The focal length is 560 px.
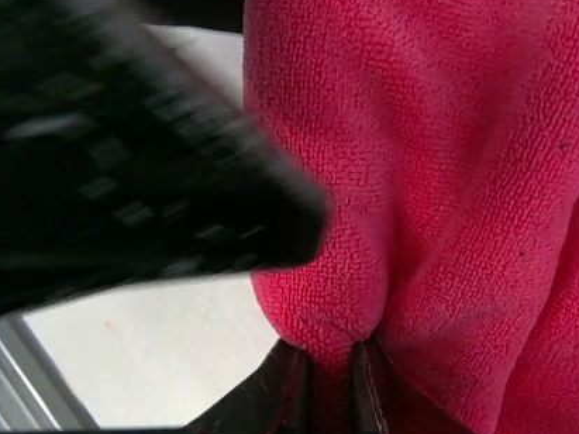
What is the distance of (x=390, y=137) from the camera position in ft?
0.37

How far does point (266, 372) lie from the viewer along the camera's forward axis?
0.10m

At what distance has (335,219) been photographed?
11.3 cm

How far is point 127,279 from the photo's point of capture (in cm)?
7.0

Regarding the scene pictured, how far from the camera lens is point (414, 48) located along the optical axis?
0.11 m

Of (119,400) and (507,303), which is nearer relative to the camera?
(507,303)

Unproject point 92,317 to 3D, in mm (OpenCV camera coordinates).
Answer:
(-88, 46, 253)

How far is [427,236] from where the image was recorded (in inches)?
4.59

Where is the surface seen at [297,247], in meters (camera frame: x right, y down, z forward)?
(0.001, 0.004, 0.077)

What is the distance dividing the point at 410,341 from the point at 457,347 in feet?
0.03

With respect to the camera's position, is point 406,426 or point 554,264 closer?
point 406,426

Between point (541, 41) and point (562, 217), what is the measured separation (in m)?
0.03

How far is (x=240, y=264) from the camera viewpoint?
0.244ft

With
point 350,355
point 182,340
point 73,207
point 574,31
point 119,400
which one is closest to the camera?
point 73,207

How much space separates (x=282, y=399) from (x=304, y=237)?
1.22 inches

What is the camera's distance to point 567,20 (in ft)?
0.31

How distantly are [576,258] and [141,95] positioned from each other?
0.310 feet

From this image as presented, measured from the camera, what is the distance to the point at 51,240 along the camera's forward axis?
0.207ft

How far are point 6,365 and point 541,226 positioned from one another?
297mm

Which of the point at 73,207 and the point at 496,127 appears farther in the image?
the point at 496,127

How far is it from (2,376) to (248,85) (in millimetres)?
269

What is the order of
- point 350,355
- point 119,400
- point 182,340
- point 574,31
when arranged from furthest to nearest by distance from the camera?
1. point 119,400
2. point 182,340
3. point 350,355
4. point 574,31

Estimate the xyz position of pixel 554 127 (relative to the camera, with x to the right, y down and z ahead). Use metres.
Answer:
(0.048, -0.016, 0.097)
